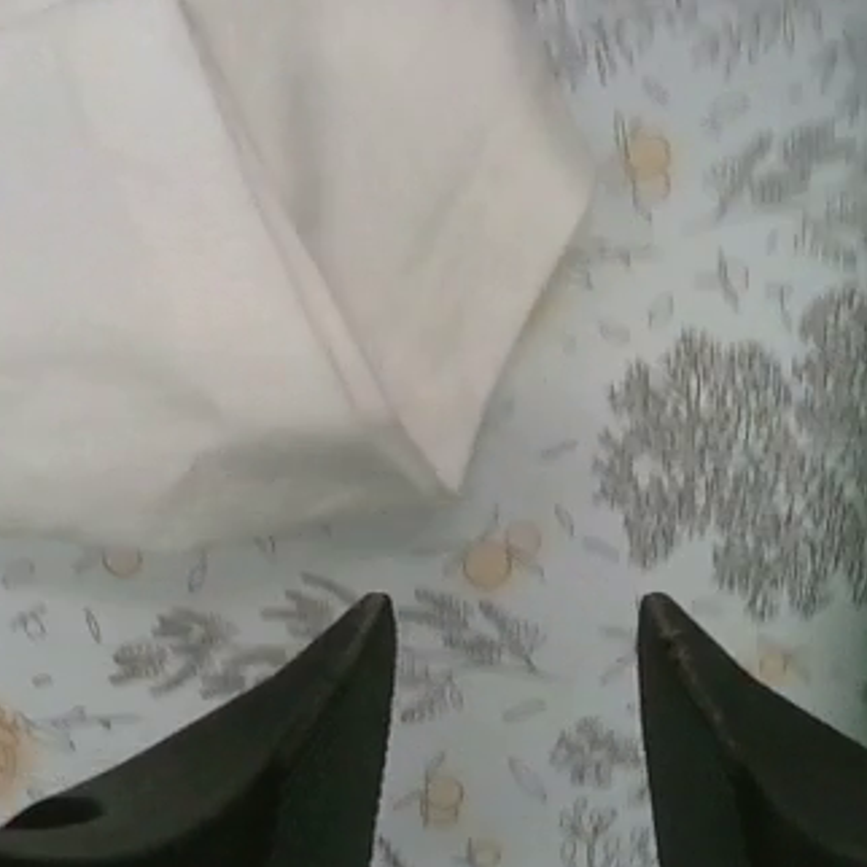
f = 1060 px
Question: Suppose I mirror this picture across its vertical axis. Would the white cloth @ (87, 216) then appear on the right or left?
Answer: Right.

Question: A puck slides from the white cloth @ (87, 216) horizontally toward the left border of the image. Will it go over the image's central vertical line?
Answer: No.

